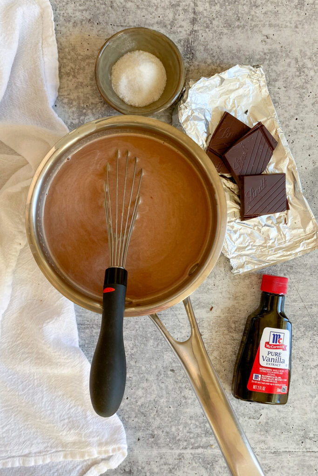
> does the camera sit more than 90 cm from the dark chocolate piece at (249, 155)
Nope.
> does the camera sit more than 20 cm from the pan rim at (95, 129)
Yep.
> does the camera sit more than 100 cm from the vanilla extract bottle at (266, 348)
Nope.
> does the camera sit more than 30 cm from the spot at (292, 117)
Yep.
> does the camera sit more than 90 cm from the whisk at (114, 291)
Nope.
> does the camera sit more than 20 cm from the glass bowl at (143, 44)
Yep.
